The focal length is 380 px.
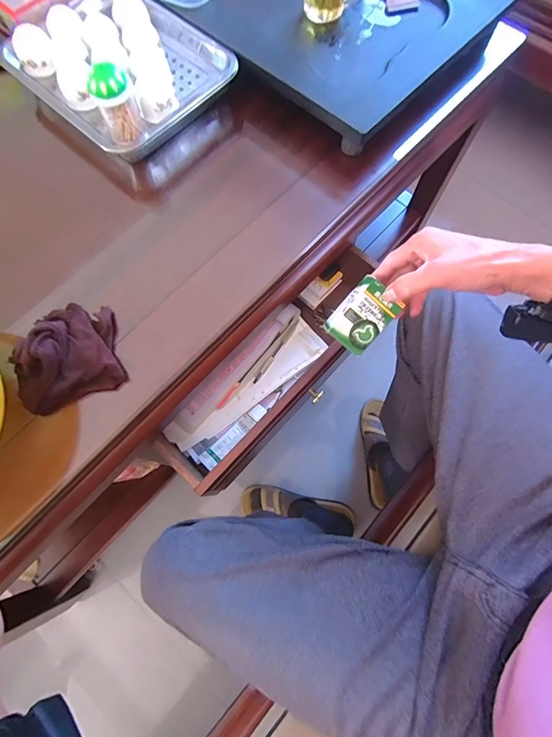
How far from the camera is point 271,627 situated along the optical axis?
393 mm

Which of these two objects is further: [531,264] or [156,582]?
[156,582]

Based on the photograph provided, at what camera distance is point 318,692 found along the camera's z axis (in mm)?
372

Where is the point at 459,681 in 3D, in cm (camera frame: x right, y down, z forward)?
(16.7, 28.5, 34.8)

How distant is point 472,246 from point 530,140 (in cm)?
99.9

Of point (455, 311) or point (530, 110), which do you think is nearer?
point (455, 311)

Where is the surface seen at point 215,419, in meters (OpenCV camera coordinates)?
(-0.101, 0.085, 0.637)

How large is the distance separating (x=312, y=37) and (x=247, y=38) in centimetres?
9.5

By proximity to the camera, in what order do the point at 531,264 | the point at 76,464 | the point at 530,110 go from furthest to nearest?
the point at 530,110
the point at 76,464
the point at 531,264

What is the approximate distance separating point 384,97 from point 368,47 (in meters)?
0.105

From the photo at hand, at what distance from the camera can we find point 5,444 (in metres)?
0.423

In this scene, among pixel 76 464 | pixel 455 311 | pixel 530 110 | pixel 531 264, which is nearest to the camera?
pixel 531 264

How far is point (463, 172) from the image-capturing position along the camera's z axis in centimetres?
115.7

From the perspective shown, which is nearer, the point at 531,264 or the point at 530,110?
the point at 531,264

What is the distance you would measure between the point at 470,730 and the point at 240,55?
0.810 metres

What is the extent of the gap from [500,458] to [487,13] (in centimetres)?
60.9

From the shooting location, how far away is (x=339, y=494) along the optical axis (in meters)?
1.259

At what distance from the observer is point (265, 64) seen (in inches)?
20.60

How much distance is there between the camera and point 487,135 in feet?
3.531

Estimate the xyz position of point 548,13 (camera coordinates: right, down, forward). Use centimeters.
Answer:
(61.8, -80.4, 86.3)

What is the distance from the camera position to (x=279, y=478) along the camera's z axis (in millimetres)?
1217

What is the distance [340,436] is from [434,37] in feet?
3.429

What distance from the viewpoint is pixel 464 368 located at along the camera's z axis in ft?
1.683
